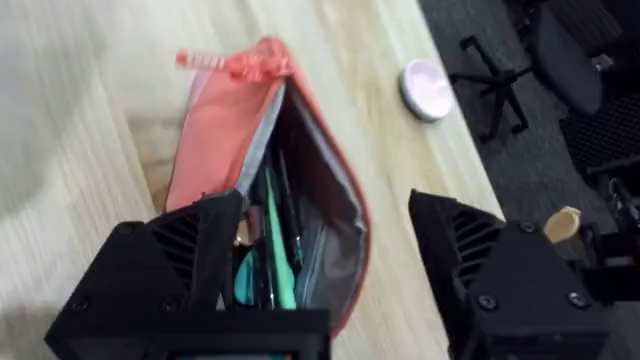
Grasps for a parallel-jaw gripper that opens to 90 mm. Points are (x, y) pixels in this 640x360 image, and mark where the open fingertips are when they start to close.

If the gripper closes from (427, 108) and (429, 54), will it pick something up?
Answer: No

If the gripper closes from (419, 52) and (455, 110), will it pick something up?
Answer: No

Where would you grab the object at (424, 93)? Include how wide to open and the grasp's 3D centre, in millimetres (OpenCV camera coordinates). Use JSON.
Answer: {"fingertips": [[403, 61], [439, 123]], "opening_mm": 90, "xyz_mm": [122, -103, 461]}

